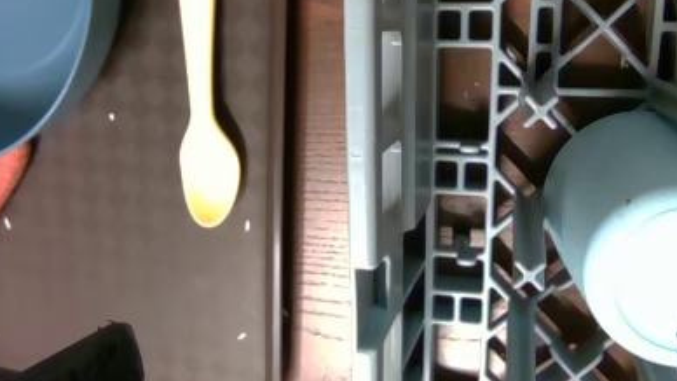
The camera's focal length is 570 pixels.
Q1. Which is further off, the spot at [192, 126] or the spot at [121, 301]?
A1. The more distant is the spot at [121, 301].

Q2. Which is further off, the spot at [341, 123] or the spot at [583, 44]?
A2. The more distant is the spot at [341, 123].

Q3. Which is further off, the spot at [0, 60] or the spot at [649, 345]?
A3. The more distant is the spot at [0, 60].

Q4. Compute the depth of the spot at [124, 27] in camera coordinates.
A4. I'd say 30.2 centimeters.

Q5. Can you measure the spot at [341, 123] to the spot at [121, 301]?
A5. approx 17.6 centimeters

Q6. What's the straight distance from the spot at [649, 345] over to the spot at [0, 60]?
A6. Straight line: 34.3 centimeters.

